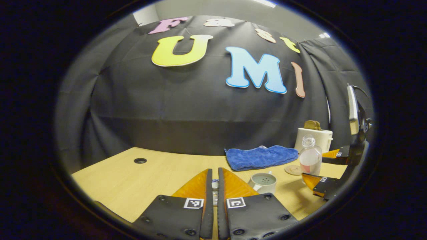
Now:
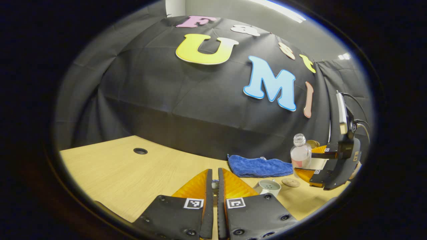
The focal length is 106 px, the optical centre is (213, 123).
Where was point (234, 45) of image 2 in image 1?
[208, 40]
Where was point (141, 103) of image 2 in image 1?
[132, 116]
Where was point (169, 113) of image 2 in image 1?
[159, 120]
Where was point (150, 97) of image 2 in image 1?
[138, 108]
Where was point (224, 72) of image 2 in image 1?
[204, 68]
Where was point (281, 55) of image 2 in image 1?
[260, 41]
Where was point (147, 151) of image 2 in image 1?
[146, 159]
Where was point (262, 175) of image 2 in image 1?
[261, 166]
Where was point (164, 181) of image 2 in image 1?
[163, 185]
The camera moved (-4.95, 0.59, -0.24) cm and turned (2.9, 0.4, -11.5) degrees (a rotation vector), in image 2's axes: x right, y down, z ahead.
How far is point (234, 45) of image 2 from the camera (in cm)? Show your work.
In image 1: (208, 40)
Lens distortion: too large to triangulate
Depth by eye ≈ 51.1 cm
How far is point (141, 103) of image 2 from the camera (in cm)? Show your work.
In image 1: (132, 116)
Lens distortion: too large to triangulate
Depth by eye ≈ 42.6 cm
